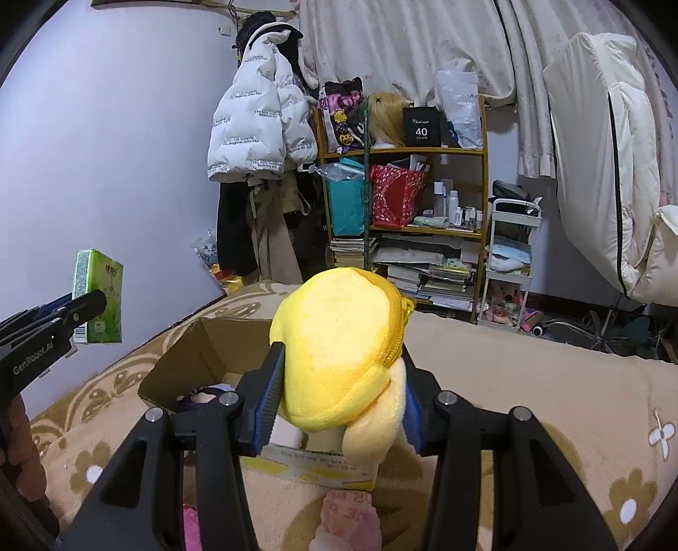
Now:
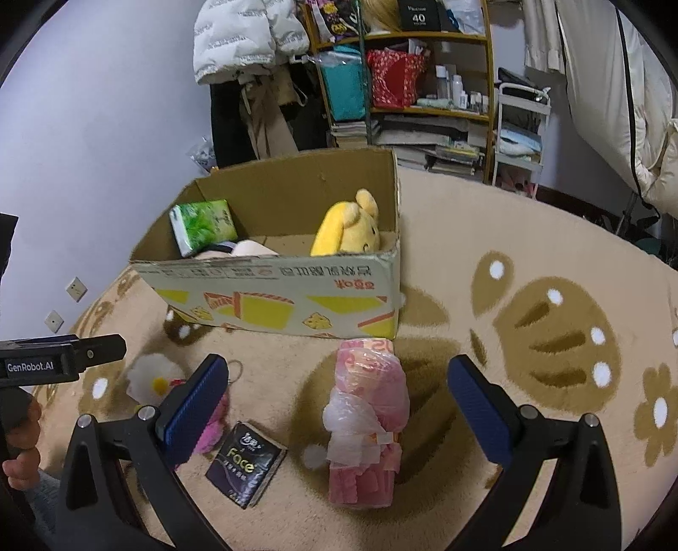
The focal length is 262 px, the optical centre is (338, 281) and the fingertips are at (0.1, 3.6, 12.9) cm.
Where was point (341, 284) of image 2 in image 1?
[330, 466]
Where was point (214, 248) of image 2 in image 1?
[208, 391]
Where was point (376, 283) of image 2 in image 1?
[359, 468]
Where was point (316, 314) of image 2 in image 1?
[307, 474]
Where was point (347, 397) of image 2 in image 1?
[329, 535]
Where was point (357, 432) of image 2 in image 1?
out of view
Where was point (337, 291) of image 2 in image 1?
[326, 468]
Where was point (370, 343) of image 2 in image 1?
[351, 496]
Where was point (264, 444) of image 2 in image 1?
out of view
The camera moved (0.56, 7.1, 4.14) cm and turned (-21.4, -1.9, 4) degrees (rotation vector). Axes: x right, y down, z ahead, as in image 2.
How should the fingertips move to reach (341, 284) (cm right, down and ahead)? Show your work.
Match in image 1: (330, 466)
Lens distortion: too large to triangulate
Depth ≈ 16.6 cm
Right of the camera = (x − centre x) × depth / focal length = (341 − 338) × 16.6 / 262 = 0.2 cm
Down from the camera = (y − centre y) × depth / focal length = (284 − 281) × 16.6 / 262 = 0.2 cm
From the fingertips = (right, down, depth) − fingertips = (0.2, 0.2, 16.6) − (0.1, 3.6, 12.9) = (0.1, -3.4, 3.7) cm
Between the fingers? no
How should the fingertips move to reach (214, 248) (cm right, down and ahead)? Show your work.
Match in image 1: (208, 391)
Lens distortion: too large to triangulate
Depth ≈ 26.0 cm
Right of the camera ≈ -13.4 cm
Down from the camera ≈ -3.6 cm
From the fingertips = (right, down, depth) − fingertips = (-13.4, -3.6, 26.0) − (0.1, 3.6, 12.9) = (-13.5, -7.2, 13.1) cm
Between the fingers? no
